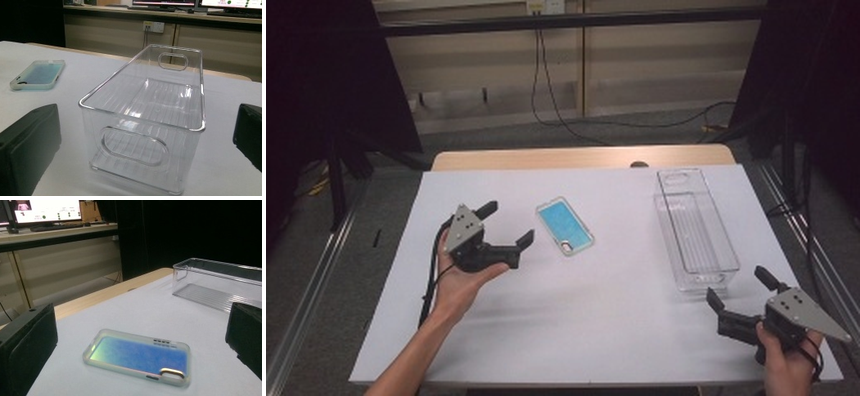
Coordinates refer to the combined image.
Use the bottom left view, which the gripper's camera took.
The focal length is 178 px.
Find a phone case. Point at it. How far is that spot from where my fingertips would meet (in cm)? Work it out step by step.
Where the fingertips would meet: pixel (138, 309), depth ≈ 11.4 cm
Phone case: pixel (138, 356), depth ≈ 25.9 cm
Forward = object depth - fingertip depth = 25.9 - 11.4 = 14.5 cm
Right of the fingertips ≈ 1.3 cm
Down from the fingertips ≈ 7.8 cm
Straight-line distance = sqrt(forward^2 + right^2 + down^2) = sqrt(14.5^2 + 1.3^2 + 7.8^2) = 16.5 cm
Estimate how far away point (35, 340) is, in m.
0.072
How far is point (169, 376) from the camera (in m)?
0.222
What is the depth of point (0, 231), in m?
1.408
